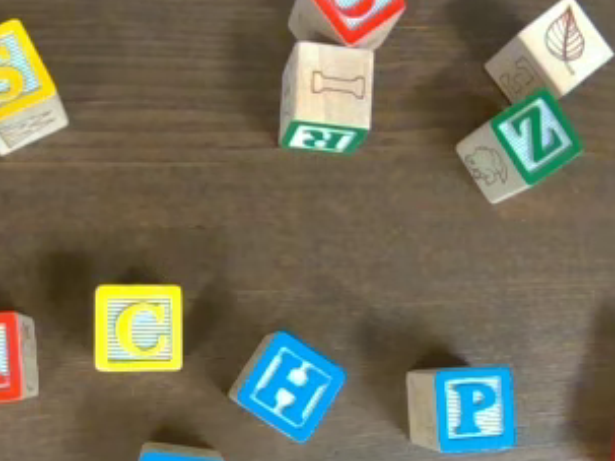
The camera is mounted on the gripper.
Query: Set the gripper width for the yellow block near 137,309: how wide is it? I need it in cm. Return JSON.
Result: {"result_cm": 2.9}
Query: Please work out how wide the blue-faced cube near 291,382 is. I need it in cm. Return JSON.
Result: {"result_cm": 3.3}
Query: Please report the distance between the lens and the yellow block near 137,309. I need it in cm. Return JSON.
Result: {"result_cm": 23.0}
